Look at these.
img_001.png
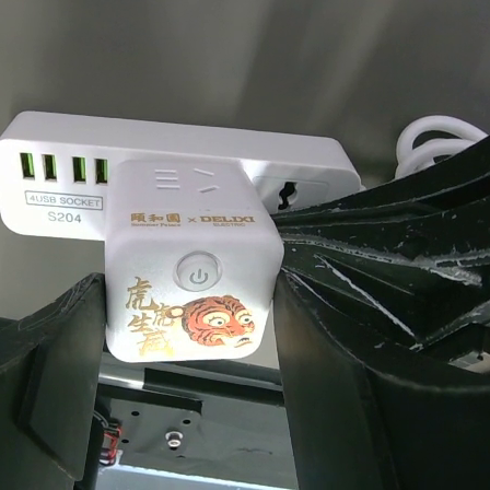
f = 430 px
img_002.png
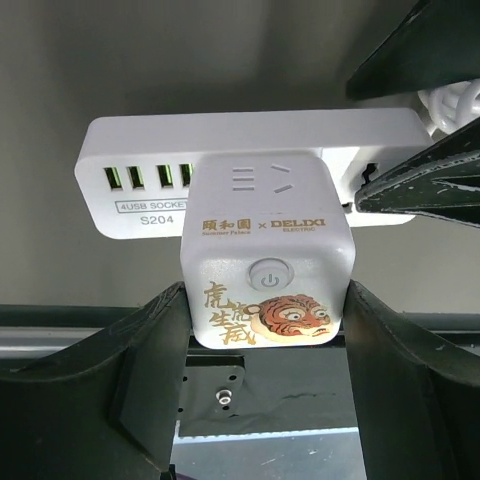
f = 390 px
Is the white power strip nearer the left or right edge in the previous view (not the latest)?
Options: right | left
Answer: left
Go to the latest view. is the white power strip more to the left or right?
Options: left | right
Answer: left
